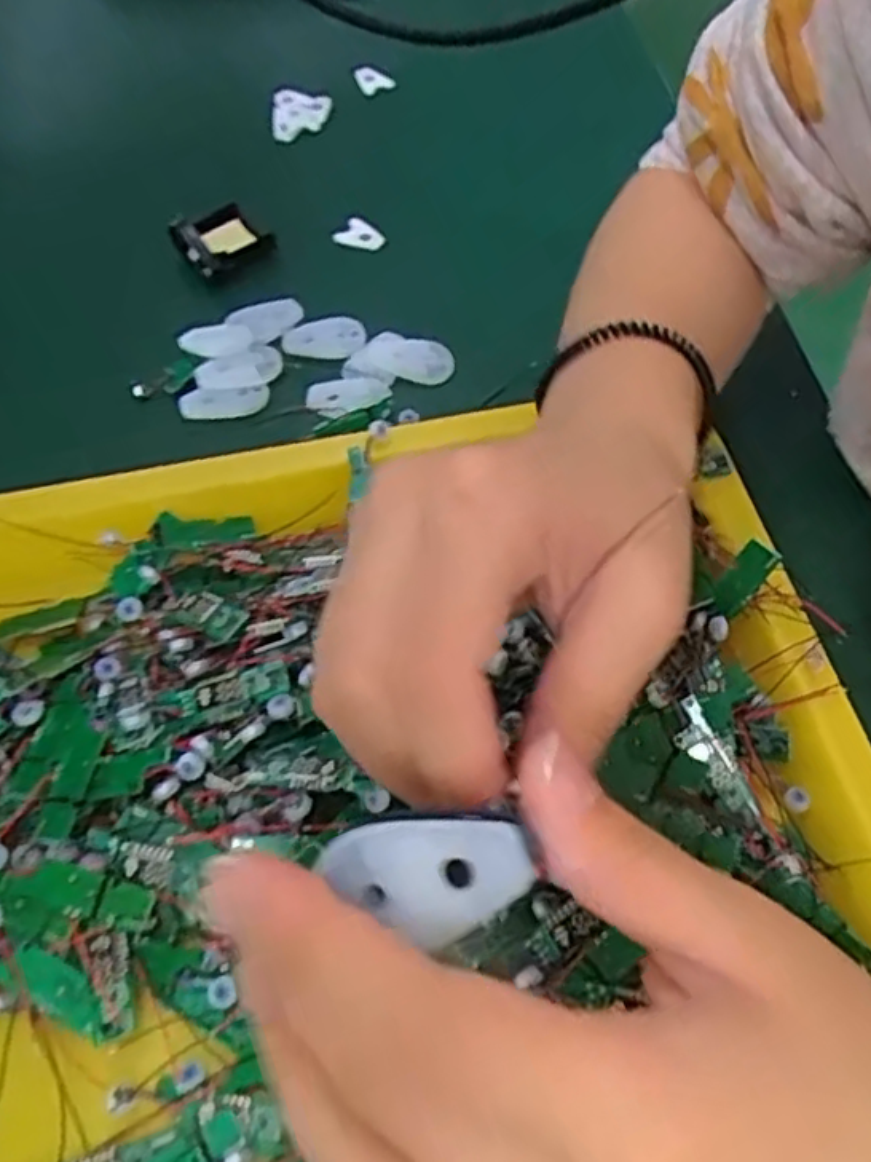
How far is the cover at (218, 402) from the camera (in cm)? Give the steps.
Edge pixels: (177, 406), (269, 401)
Physical size ≈ 3.9 cm
Size in pixels = √((269 - 177)² + (406 - 401)²) = 92 px
Focal length ≈ 920 px
Depth = focal length · physical size / size in pixels = 920 · 3.9 / 92 = 39.0 cm
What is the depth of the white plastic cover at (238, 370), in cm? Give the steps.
Edge pixels: (193, 377), (283, 361)
Physical size ≈ 3.9 cm
Size in pixels = √((283 - 193)² + (377 - 361)²) = 91 px
Depth = focal length · physical size / size in pixels = 920 · 3.9 / 91 = 39.4 cm
